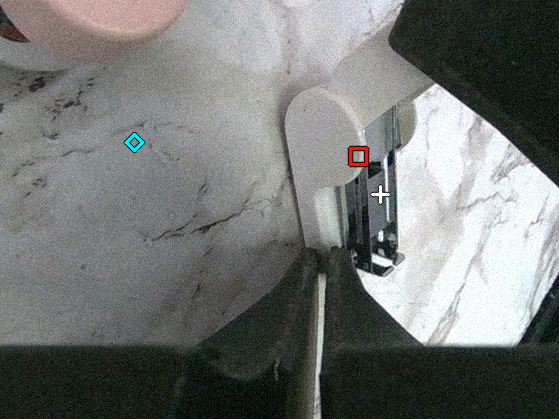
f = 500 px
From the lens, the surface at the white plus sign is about 143 mm away.
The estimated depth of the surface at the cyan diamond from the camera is 116 mm.
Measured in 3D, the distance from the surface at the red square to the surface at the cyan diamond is 51 mm.
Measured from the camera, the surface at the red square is 122 mm away.
